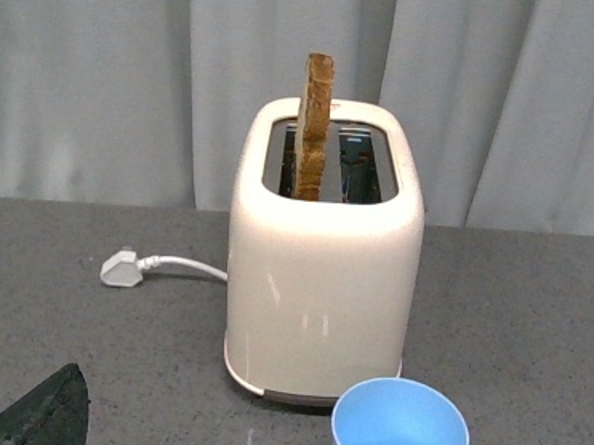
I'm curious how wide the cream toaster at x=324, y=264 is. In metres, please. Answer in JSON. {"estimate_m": 0.12}
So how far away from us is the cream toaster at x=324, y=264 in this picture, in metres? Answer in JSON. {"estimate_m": 0.40}
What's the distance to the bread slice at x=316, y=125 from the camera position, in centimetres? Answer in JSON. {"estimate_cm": 39}
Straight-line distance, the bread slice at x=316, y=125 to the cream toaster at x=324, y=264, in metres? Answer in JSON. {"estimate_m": 0.09}
